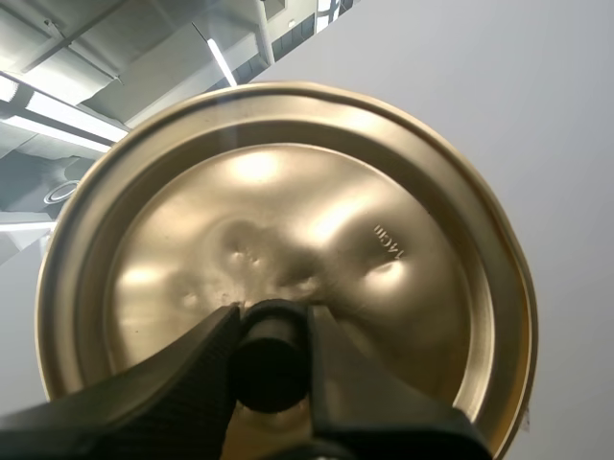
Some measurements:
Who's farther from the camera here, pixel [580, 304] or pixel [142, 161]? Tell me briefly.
Pixel [580, 304] is further away.
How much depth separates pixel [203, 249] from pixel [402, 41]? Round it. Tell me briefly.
Pixel [402, 41] is 19 cm farther back.
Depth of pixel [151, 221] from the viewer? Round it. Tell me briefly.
14 cm from the camera.
